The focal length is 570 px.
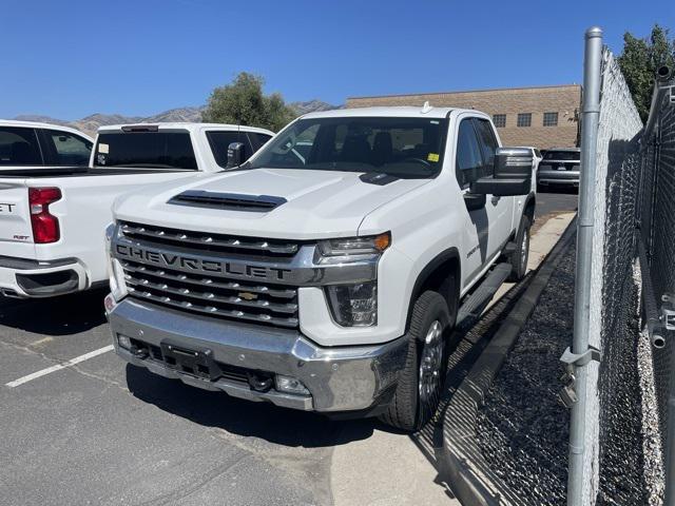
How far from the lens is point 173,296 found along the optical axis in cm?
334

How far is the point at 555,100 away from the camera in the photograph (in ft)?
169

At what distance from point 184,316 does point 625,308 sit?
422 cm

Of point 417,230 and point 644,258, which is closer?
point 417,230

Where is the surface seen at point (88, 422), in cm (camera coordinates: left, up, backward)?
(164, -111, -375)

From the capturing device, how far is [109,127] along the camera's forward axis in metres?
7.31

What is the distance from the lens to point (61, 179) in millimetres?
4742

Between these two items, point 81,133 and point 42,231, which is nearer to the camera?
point 42,231

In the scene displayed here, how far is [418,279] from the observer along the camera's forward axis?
3207mm

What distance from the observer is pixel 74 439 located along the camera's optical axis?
3.54m

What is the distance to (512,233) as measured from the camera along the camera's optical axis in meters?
6.33

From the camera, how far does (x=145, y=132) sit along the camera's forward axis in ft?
23.2

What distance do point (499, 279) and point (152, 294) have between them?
3253 millimetres

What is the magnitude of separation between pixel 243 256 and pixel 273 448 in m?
1.27

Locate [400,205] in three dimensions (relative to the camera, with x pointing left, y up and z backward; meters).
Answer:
(-0.35, 0.27, -3.19)

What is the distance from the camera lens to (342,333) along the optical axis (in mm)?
2893

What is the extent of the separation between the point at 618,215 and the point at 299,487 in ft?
8.53

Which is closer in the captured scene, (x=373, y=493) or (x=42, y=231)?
(x=373, y=493)

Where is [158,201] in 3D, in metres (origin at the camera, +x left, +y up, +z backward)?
(1.08, 0.31, -3.43)

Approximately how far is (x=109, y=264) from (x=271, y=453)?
1624 millimetres

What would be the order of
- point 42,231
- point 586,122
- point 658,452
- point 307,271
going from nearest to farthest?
point 586,122 → point 307,271 → point 658,452 → point 42,231

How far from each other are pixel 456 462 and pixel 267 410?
4.76 ft

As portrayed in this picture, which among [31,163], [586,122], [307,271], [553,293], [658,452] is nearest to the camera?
[586,122]
